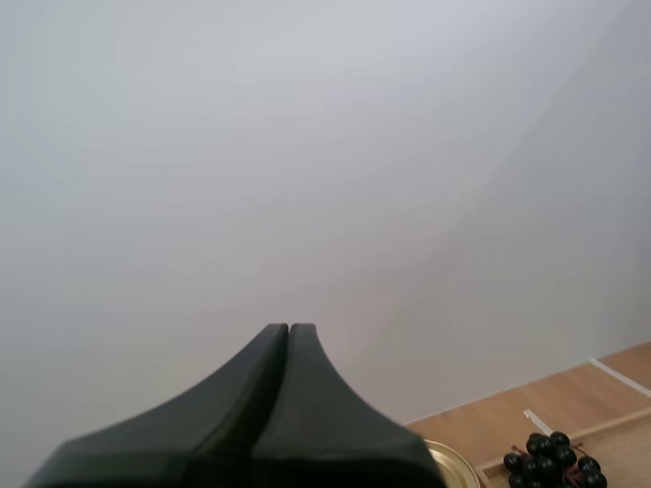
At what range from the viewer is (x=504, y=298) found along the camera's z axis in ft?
1.779

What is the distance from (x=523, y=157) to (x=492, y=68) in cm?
11.4

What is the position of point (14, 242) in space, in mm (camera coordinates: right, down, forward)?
(-313, -1, 385)

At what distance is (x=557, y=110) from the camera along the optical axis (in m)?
0.473

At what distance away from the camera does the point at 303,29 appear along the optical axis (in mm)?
387

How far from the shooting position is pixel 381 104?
429 millimetres

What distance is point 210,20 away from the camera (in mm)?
368

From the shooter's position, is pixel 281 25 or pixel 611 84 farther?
pixel 611 84

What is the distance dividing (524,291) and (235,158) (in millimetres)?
422

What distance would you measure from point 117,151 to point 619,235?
638 millimetres

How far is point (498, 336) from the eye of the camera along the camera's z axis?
1.815ft

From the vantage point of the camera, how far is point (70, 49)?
0.352m

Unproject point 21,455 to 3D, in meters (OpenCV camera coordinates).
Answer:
(-0.357, 0.245, 0.452)

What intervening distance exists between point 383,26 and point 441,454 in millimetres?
464

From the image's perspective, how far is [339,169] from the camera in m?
0.438

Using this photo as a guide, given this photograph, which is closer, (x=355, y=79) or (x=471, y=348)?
(x=355, y=79)

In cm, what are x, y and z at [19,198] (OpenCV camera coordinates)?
(-30.0, -4.3, 37.6)

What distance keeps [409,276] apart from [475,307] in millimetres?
115

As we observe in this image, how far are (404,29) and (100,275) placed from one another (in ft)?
1.328

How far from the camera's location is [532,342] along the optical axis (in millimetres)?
571
